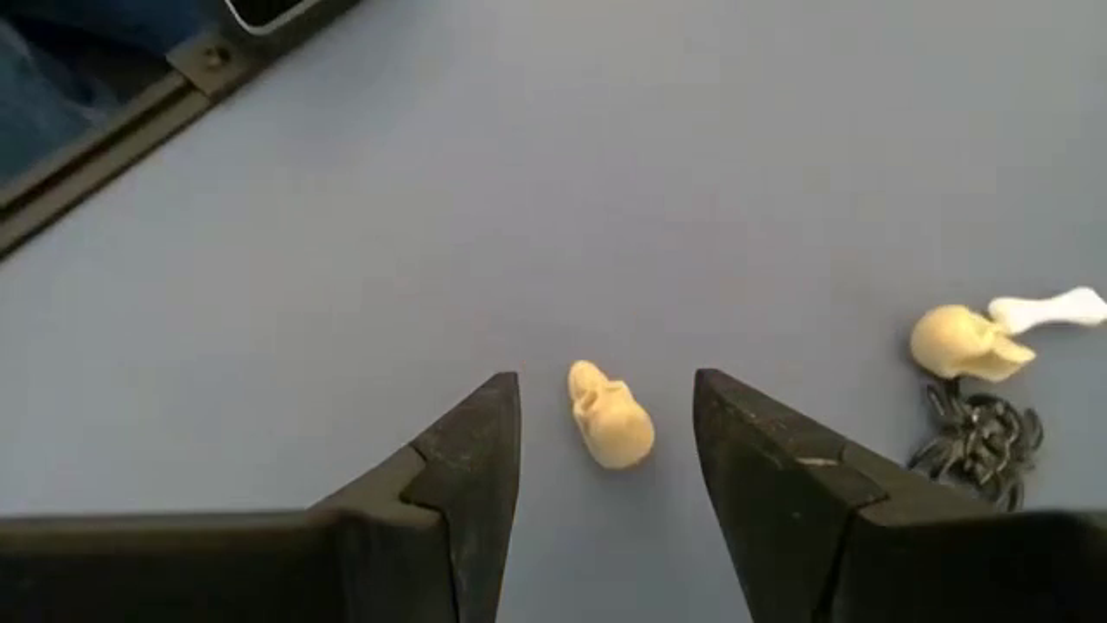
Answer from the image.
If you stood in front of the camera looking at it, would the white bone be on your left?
yes
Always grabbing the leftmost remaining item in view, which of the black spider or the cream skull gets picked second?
the black spider
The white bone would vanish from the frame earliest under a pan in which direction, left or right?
left
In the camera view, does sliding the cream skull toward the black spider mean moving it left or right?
right
